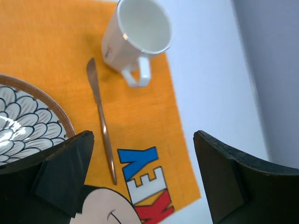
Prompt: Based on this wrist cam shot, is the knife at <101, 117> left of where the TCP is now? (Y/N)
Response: Y

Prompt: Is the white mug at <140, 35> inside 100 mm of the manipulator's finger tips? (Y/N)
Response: N

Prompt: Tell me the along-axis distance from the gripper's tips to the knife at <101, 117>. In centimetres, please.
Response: About 10.1 cm

